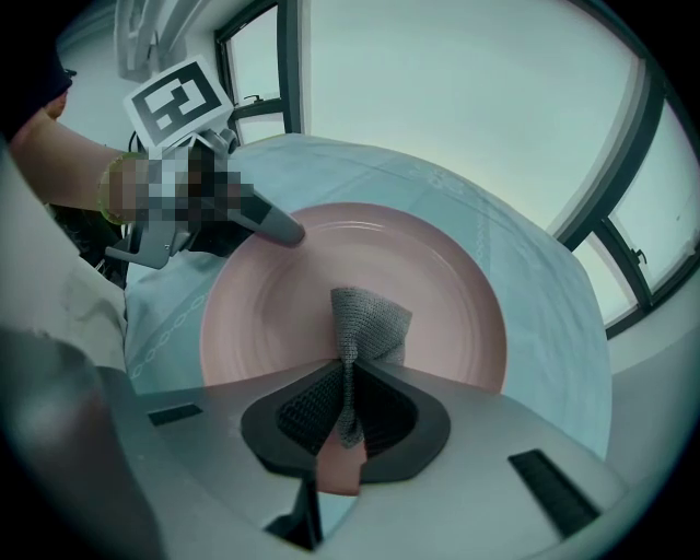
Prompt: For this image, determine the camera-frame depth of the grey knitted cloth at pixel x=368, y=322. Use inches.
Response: 4.6 in

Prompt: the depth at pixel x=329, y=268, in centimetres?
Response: 17.0 cm

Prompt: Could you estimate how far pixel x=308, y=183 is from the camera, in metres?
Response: 0.287 m

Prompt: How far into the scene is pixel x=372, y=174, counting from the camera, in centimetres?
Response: 32.7 cm

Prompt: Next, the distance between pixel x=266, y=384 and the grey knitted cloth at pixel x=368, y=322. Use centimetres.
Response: 7.6 cm

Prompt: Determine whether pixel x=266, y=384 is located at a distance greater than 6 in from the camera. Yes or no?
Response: no

